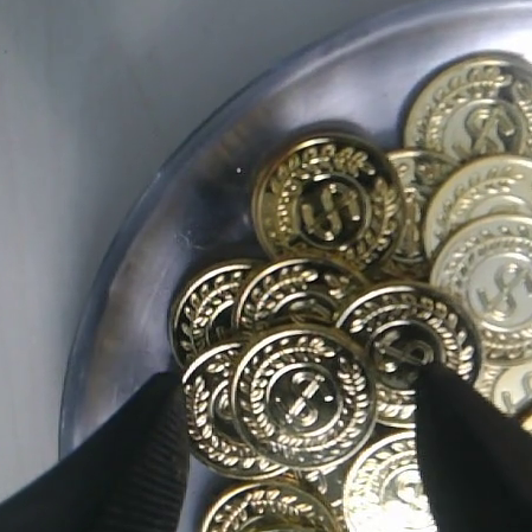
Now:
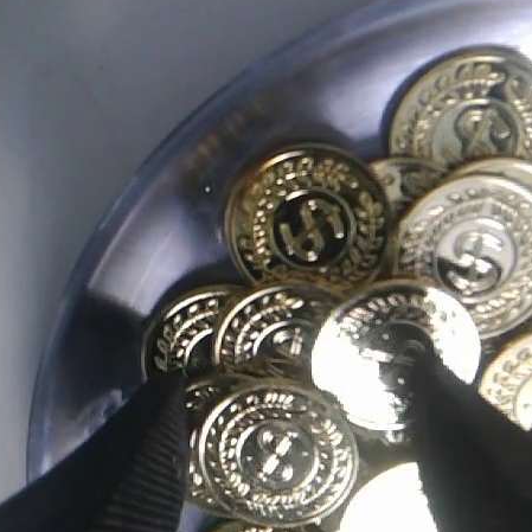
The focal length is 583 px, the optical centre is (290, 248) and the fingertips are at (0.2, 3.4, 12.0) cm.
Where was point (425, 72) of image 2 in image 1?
[439, 73]
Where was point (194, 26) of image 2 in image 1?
[233, 27]
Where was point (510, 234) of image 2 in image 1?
[513, 227]
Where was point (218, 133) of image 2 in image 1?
[250, 120]
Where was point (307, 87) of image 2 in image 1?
[332, 81]
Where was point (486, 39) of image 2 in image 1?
[495, 45]
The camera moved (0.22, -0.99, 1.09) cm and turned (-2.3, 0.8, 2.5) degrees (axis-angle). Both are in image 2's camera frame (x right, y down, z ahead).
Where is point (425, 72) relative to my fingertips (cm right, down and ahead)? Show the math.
Same point in image 1: (439, 73)
Lens distortion: small
Without the rotation = (439, 73) rotated by (2.3, -0.8, -2.5) degrees = (424, 42)
Shift in y = 42 - 72 = -30 px
Pixels from centre = 42 - 248 = -206 px
Depth = (focal length * move down - pixels from centre * move ahead) / shift = (583 * (-0.99) - (-206) * 1.09) / (-30) = (-577.17 - (-224.54)) / (-30) = -352.63 / (-30) = 11.8 cm
Right of the camera = (x - centre x) * depth / focal length = (425 - 290) * 11.8 / 583 = 2.7 cm
Down from the camera = (y - centre y) * depth / focal length = (72 - 248) * 11.8 / 583 = -3.6 cm
Offset = (right, down, depth) - fingertips = (2.7, -3.6, 11.8) - (0.2, 3.4, 12.0) = (2.5, -7.0, -0.2) cm
Between the fingers? no
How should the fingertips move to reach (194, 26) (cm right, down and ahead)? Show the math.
Same point in image 1: (233, 27)
Lens distortion: small
Without the rotation = (233, 27) rotated by (2.3, -0.8, -2.5) degrees = (214, 2)
Shift in y = 2 - 26 = -24 px
Pixels from centre = 2 - 248 = -246 px
Depth = (focal length * move down - pixels from centre * move ahead) / shift = (583 * (-0.99) - (-246) * 1.09) / (-24) = (-577.17 - (-268.14)) / (-24) = -309.03 / (-24) = 12.9 cm
Right of the camera = (x - centre x) * depth / focal length = (194 - 290) * 12.9 / 583 = -2.1 cm
Down from the camera = (y - centre y) * depth / focal length = (26 - 248) * 12.9 / 583 = -4.9 cm
Offset = (right, down, depth) - fingertips = (-2.1, -4.9, 12.9) - (0.2, 3.4, 12.0) = (-2.3, -8.3, 0.9) cm
Between the fingers? no
